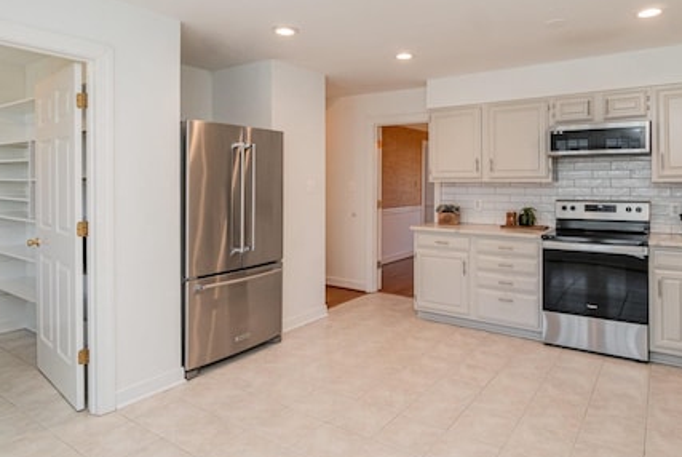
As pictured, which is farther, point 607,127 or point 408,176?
point 408,176

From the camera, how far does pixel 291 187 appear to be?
167 inches

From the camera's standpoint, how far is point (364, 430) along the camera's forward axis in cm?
259

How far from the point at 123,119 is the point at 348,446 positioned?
2.32 metres

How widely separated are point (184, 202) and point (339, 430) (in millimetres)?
1817

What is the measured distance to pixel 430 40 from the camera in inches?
130

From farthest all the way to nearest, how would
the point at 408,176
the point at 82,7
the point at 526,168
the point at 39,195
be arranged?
the point at 408,176 > the point at 526,168 > the point at 39,195 > the point at 82,7

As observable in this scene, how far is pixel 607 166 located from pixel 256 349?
3.42m

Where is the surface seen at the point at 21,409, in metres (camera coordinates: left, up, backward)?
(1.90, -1.07, -3.02)

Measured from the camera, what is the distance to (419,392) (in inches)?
118

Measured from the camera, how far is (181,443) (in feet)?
8.46

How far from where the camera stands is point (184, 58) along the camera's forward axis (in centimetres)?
403

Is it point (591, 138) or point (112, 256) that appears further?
point (591, 138)

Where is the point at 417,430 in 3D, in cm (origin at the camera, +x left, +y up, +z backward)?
(-44, -110, -256)

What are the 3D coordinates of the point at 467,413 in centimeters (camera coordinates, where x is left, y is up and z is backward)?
(-76, -108, -272)

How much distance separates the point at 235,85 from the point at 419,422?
3.33 metres

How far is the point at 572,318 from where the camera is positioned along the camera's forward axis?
354cm

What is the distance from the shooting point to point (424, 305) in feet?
14.7

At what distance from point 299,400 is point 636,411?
204 centimetres

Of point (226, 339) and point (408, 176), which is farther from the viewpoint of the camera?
point (408, 176)

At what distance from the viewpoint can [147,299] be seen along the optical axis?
3.11 meters

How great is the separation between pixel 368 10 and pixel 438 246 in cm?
238

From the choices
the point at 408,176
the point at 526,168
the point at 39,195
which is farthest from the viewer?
the point at 408,176
